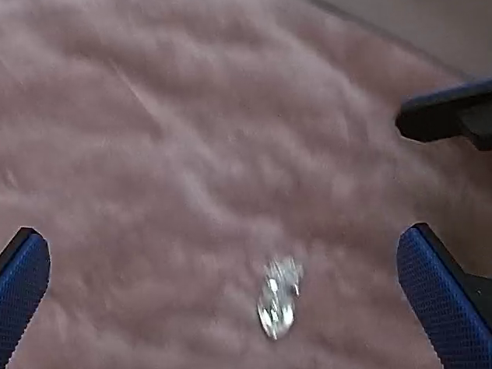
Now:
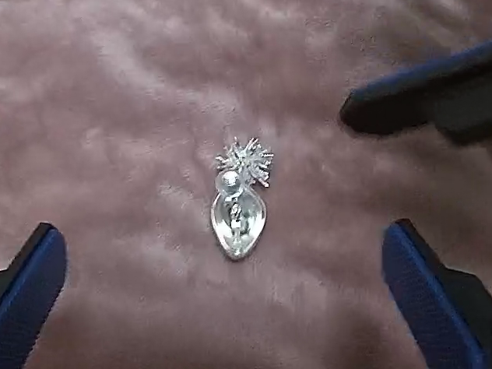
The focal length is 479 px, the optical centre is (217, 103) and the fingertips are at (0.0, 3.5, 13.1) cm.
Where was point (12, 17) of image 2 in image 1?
[114, 153]
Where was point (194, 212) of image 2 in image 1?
[247, 306]
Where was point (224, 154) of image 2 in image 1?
[269, 267]
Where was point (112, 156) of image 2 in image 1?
[191, 264]
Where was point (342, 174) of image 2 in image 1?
[350, 285]
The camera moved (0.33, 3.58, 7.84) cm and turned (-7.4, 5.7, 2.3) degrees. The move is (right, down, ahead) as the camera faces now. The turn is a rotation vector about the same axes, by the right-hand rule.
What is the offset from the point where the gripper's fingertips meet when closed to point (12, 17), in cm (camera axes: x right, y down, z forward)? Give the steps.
Same point in image 1: (114, 153)
Lens distortion: too large to triangulate
Depth by eye ≈ 19.9 cm
Right of the camera ≈ -9.3 cm
Down from the camera ≈ -3.9 cm
Offset = (right, down, depth) − fingertips = (-9.3, -3.9, 19.9) − (0.0, 3.5, 13.1) = (-9.3, -7.4, 6.8) cm
Between the fingers? no
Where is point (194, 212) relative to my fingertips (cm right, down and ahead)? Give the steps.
Same point in image 1: (247, 306)
Lens distortion: too large to triangulate
Depth by eye ≈ 16.0 cm
Right of the camera = (x − centre x) × depth / focal length = (194 − 217) × 16.0 / 479 = -0.8 cm
Down from the camera = (y − centre y) × depth / focal length = (212 − 103) × 16.0 / 479 = 3.6 cm
Offset = (right, down, depth) − fingertips = (-0.8, 3.6, 16.0) − (0.0, 3.5, 13.1) = (-0.8, 0.1, 2.9) cm
Between the fingers? no
